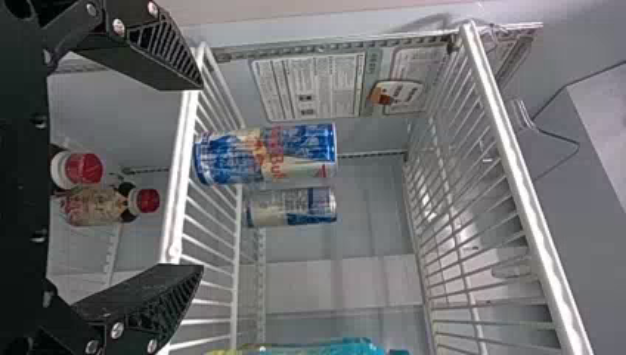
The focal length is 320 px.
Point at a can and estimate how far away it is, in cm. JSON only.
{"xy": [276, 153], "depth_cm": 28.8}
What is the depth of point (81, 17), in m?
0.10
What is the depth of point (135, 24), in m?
0.13
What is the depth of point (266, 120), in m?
0.50
